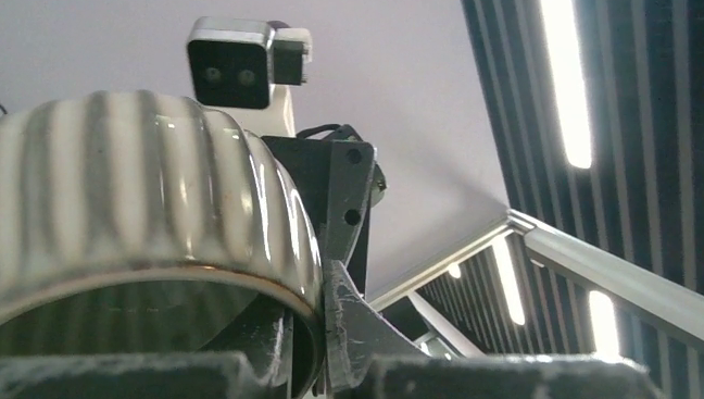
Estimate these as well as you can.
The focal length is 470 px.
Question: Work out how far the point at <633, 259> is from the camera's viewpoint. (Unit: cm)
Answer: 246.5 cm.

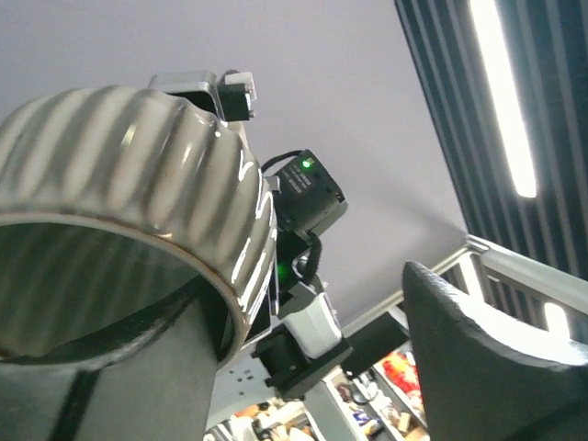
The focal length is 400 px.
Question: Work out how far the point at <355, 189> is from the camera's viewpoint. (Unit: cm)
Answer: 89.1 cm.

